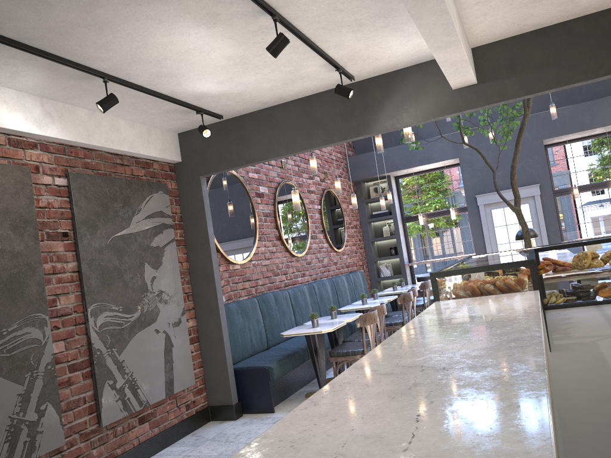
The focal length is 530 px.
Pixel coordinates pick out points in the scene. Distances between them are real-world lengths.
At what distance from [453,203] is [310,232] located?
3.81m

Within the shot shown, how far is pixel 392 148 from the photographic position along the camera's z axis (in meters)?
10.7

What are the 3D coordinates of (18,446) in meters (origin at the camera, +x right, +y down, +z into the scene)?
(-1.87, 1.39, 3.46)

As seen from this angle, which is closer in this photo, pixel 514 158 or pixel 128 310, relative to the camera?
pixel 128 310

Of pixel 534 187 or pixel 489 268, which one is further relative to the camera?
pixel 534 187

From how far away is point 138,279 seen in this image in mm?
4736

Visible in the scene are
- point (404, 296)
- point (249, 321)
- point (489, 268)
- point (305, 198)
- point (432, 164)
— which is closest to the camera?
point (489, 268)

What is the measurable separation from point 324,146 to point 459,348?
144 inches

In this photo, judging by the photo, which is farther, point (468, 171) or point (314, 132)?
point (468, 171)

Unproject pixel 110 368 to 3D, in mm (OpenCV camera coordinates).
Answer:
(-1577, 1084, 4271)

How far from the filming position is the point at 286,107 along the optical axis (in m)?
5.06

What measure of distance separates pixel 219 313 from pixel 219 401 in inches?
35.2

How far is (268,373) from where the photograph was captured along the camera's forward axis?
17.6ft

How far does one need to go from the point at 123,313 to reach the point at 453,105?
3306mm

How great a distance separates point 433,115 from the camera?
4516mm

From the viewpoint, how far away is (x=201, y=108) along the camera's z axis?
4.84 metres

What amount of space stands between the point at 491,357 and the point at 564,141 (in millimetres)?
10118

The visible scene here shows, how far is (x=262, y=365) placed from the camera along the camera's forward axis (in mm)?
5441

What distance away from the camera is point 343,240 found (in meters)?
10.1

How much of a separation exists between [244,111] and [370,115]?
125cm

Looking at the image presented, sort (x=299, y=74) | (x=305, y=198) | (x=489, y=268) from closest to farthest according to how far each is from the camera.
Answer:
(x=489, y=268)
(x=299, y=74)
(x=305, y=198)

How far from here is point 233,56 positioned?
3.81m

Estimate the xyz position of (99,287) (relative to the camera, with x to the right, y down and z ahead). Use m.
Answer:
(-1.68, 0.43, 4.31)
